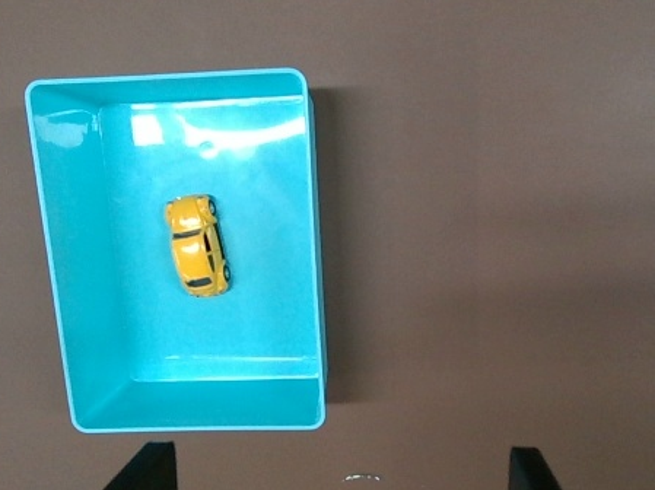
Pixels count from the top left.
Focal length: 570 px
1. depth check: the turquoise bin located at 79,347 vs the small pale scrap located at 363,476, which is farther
The small pale scrap
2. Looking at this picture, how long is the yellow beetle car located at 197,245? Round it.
~4 inches
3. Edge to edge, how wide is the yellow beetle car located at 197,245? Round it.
~2 inches
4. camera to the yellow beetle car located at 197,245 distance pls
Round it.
~22 inches
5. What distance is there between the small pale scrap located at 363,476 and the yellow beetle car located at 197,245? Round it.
~12 inches
